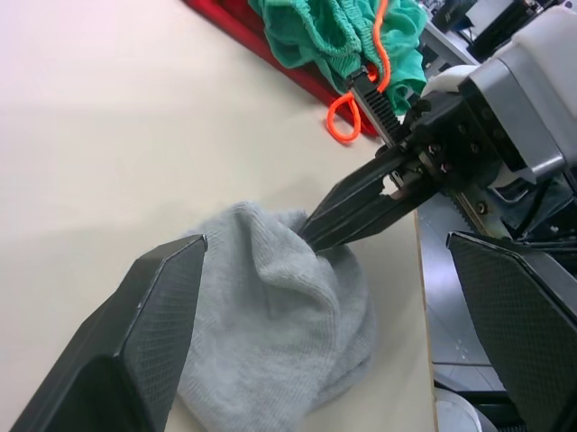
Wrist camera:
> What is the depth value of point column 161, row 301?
About 7.0cm from the camera.
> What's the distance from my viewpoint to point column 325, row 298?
Its depth is about 14.4cm.
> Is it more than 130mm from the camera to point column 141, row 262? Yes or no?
no
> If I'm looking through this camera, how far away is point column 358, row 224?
Somewhere near 17.1cm.
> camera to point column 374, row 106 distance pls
The camera is 18.7cm from point column 374, row 106.
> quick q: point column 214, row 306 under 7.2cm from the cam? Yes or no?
no
